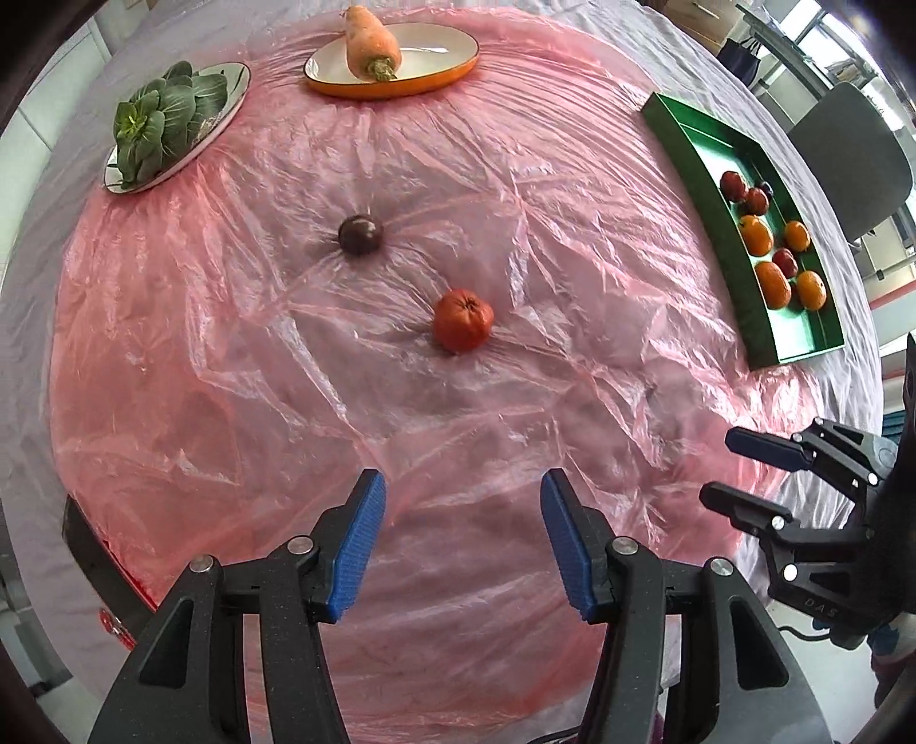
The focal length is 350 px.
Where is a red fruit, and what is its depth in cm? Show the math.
Position in the image: (463, 320)
Edges: (437, 302), (485, 342)
Apparent size = √((485 − 437)² + (342 − 302)²) = 62 px
Actual size ≈ 3.3 cm
Distance from the camera = focal length × actual size / apparent size = 350 × 3.3 / 62 = 18.6 cm
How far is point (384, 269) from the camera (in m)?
0.198
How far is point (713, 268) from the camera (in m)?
0.221
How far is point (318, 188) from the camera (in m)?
0.197
